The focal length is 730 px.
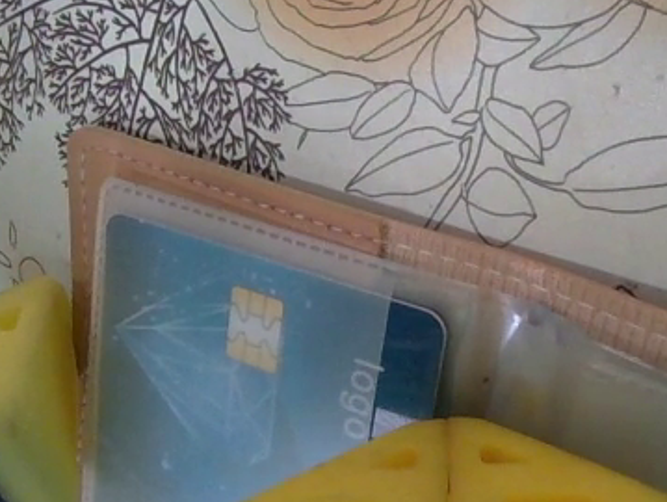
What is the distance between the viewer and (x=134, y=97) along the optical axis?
0.381 ft

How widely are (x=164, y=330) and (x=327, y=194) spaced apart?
35 mm

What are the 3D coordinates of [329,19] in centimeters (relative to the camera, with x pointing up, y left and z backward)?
(3.0, 0.0, -9.4)

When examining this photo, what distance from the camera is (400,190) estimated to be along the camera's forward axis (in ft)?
0.31

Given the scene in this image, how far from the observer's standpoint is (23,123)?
13.2 centimetres

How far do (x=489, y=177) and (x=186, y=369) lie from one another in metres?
0.06

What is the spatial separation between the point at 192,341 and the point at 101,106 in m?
0.04

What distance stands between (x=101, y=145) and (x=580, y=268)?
0.08 m

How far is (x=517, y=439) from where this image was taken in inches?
3.27

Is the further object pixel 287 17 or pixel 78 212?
pixel 78 212

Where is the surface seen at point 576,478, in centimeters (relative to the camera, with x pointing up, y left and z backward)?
(-2.3, -2.5, -7.3)

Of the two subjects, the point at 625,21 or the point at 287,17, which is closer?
the point at 625,21

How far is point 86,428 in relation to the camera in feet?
0.43

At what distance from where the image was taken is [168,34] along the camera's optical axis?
0.359 ft

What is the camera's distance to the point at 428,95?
0.09 meters

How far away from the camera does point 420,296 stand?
0.09 meters

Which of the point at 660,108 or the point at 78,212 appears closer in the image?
the point at 660,108

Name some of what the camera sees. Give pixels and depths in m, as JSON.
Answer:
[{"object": "card holder", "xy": [619, 311], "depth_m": 0.081}]
